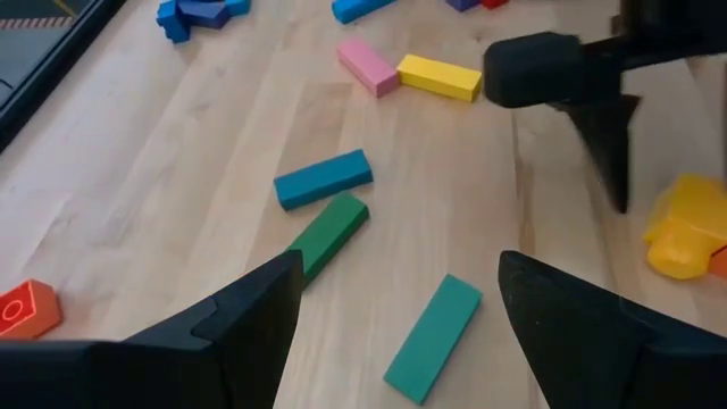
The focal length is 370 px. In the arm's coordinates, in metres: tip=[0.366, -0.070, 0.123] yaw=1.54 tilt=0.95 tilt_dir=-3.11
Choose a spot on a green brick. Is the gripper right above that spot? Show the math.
Green brick: pixel (420, 359)
Going straight down, the gripper lands at: (406, 357)
Offset right in the image ≈ 0.007 m
Offset up in the image ≈ -0.002 m
Image right, in the arm's axes = (cos(yaw), sin(yaw)) = (cos(1.54), sin(1.54)) = (0.031, 1.000)
Image up, in the arm's axes = (-sin(yaw), cos(yaw)) = (-1.000, 0.031)
Move = offset right × image right + offset up × image up = 0.007 × (0.031, 1.000) + (-0.002) × (-1.000, 0.031) = (0.002, 0.007) m
Goal = tip + move = (0.366, -0.070) + (0.002, 0.007) = (0.368, -0.063) m
Length of the move = √(0.002² + 0.007²) = 0.007 m
Lined up (within 0.02 m)? 0.007 < 0.02, so yes
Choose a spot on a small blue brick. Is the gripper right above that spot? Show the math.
Small blue brick: pixel (339, 174)
Going straight down, the gripper lands at: (406, 357)
Offset right in the image ≈ -0.042 m
Offset up in the image ≈ 0.130 m
Image right, in the arm's axes = (cos(yaw), sin(yaw)) = (cos(1.54), sin(1.54)) = (0.031, 1.000)
Image up, in the arm's axes = (-sin(yaw), cos(yaw)) = (-1.000, 0.031)
Move = offset right × image right + offset up × image up = -0.042 × (0.031, 1.000) + 0.130 × (-1.000, 0.031) = (-0.131, -0.038) m
Goal = tip + move = (0.366, -0.070) + (-0.131, -0.038) = (0.235, -0.108) m
Length of the move = √((-0.131)² + (-0.038)²) = 0.136 m
Lined up (within 0.02 m)? 0.136 ≥ 0.02, so no
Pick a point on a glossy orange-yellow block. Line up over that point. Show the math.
Glossy orange-yellow block: pixel (685, 238)
Going straight down, the gripper lands at: (406, 357)
Offset right in the image ≈ 0.158 m
Offset up in the image ≈ 0.053 m
Image right, in the arm's axes = (cos(yaw), sin(yaw)) = (cos(1.54), sin(1.54)) = (0.031, 1.000)
Image up, in the arm's axes = (-sin(yaw), cos(yaw)) = (-1.000, 0.031)
Move = offset right × image right + offset up × image up = 0.158 × (0.031, 1.000) + 0.053 × (-1.000, 0.031) = (-0.048, 0.160) m
Goal = tip + move = (0.366, -0.070) + (-0.048, 0.160) = (0.318, 0.090) m
Length of the move = √((-0.048)² + 0.160²) = 0.167 m
Lined up before the move (within 0.02 m)? 0.167 ≥ 0.02, so no
